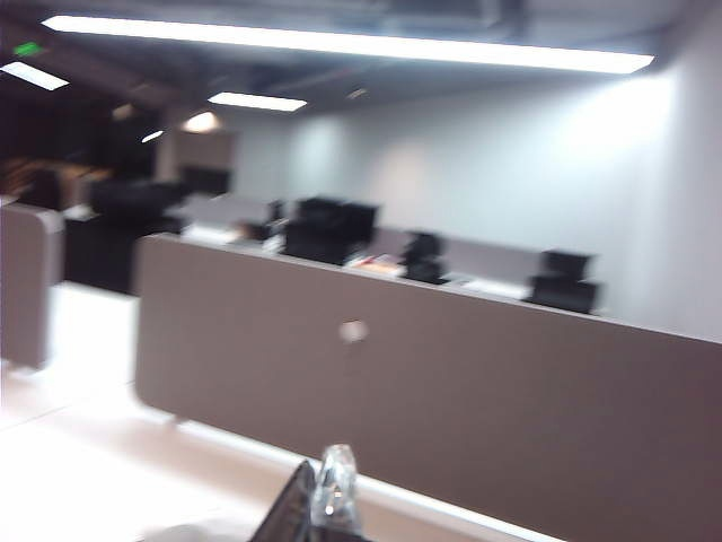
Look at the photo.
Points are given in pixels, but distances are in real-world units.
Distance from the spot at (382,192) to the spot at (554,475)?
371.2cm
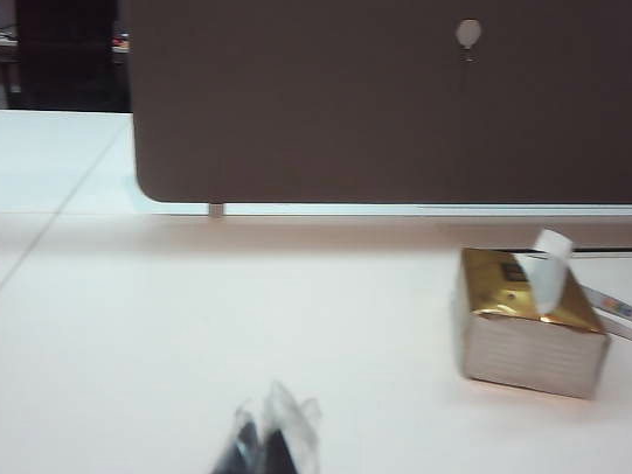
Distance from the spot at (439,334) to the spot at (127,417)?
26.8cm
